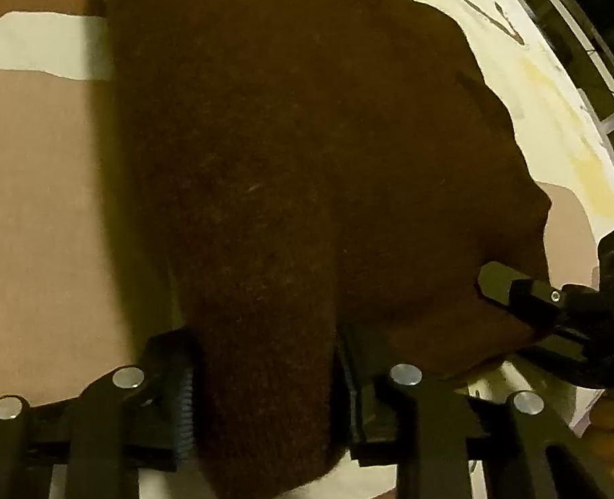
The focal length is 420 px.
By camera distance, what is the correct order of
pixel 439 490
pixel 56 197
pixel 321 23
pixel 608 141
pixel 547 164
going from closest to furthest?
pixel 439 490
pixel 56 197
pixel 321 23
pixel 547 164
pixel 608 141

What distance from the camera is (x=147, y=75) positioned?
0.10 m

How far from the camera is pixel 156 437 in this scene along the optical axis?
0.07 m

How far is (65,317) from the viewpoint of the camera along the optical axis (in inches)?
3.78

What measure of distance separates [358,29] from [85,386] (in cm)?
18.3

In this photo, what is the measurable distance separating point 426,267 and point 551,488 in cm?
10.3

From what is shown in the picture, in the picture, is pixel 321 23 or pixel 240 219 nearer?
pixel 240 219

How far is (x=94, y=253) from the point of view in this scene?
0.349 ft

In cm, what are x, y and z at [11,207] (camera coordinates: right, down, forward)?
(-8.3, -0.9, 9.5)

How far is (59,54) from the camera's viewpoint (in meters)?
0.12

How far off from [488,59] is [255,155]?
400 mm

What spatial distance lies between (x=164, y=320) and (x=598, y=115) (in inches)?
72.50

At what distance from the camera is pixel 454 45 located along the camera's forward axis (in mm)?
220

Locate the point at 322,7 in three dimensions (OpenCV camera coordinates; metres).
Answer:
(0.009, -0.112, 0.168)

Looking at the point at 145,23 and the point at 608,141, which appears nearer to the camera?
the point at 145,23

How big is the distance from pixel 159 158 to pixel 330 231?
0.05 metres

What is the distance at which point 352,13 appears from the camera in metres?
0.18

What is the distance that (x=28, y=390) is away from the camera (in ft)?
0.27

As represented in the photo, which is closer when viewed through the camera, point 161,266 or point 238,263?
point 238,263

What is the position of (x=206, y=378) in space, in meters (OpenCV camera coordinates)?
(-0.022, 0.029, 0.088)

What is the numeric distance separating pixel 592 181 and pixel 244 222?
1.860 ft

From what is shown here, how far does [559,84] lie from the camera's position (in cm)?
60.1

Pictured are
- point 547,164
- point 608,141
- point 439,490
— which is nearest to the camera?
point 439,490
